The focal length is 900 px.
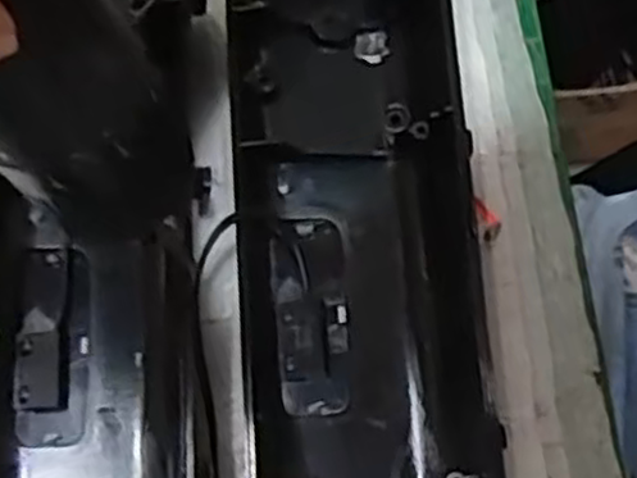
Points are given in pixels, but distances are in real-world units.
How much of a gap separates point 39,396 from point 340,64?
0.14m

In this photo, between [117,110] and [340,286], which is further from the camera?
[340,286]

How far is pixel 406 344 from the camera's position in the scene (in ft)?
0.89

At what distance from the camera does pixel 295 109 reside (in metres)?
0.30

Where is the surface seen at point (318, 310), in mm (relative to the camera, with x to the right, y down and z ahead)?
(0, 22, 269)

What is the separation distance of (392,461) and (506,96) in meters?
0.13

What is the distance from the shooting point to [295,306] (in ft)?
0.88

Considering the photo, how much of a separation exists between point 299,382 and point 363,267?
41 millimetres

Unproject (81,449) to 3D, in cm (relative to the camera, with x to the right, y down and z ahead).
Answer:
(-7.0, 6.2, 26.4)

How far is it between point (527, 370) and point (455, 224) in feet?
0.17

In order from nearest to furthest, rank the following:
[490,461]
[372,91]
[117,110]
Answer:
[117,110]
[490,461]
[372,91]

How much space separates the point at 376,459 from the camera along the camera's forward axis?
0.26 metres

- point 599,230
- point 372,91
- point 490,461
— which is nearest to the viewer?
point 490,461

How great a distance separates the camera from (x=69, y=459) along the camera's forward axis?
26.3 cm

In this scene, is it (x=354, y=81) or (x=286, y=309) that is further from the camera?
(x=354, y=81)

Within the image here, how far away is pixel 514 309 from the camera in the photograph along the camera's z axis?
276 mm

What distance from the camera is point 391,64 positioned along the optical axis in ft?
0.99

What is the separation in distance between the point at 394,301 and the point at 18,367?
11.4 cm

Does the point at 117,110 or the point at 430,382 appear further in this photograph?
the point at 430,382

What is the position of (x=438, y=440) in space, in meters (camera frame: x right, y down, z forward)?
(0.035, 0.059, 0.258)

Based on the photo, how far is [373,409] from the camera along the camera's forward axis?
0.26 m

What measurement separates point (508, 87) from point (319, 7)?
0.07 m

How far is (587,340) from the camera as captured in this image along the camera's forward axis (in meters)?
0.27
